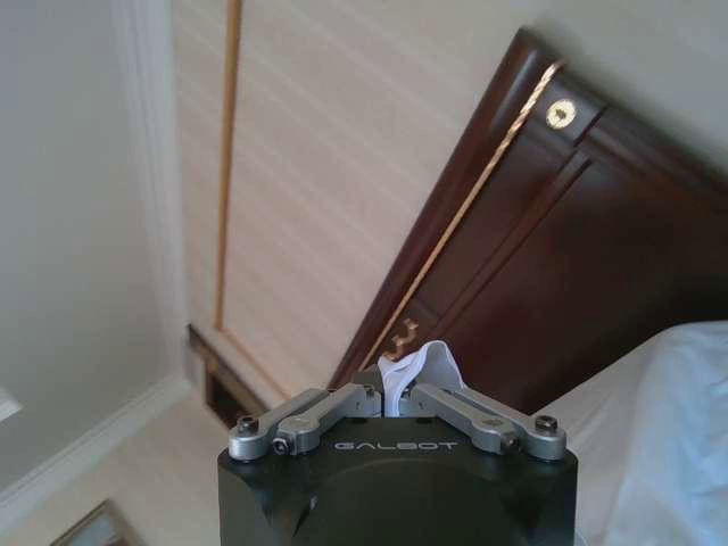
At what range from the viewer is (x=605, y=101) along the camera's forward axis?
0.782 metres

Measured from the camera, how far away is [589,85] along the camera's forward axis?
0.790 meters

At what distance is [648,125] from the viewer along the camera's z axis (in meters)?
0.766

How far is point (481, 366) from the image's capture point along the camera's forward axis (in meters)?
1.306

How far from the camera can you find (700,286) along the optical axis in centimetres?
81.9

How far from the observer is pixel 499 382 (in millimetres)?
1274

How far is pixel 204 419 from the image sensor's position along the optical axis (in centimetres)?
374.4
